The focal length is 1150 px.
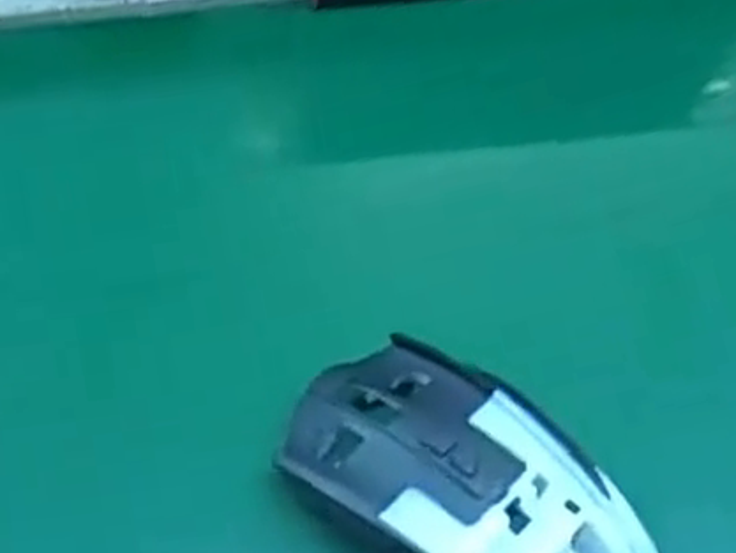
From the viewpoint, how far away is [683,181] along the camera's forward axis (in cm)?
60.0

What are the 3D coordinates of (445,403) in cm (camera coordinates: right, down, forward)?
(2.1, 3.6, 33.4)

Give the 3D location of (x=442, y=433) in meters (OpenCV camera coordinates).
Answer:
(0.019, 0.043, 0.324)

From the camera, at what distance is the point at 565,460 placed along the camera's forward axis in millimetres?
323

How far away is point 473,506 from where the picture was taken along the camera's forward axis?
0.31 meters

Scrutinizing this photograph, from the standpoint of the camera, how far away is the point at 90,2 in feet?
1.43

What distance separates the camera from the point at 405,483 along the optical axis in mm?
313

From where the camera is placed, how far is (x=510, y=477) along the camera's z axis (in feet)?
1.04

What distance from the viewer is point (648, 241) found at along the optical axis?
1.986 feet

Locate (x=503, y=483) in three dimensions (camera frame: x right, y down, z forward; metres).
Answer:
(0.034, 0.054, 0.314)

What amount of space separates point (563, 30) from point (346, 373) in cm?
23.1

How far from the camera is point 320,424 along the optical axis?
1.103ft

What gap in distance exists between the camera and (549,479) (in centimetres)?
32.0

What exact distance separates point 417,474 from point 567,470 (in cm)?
4.0

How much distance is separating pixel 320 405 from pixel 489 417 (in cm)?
4.8
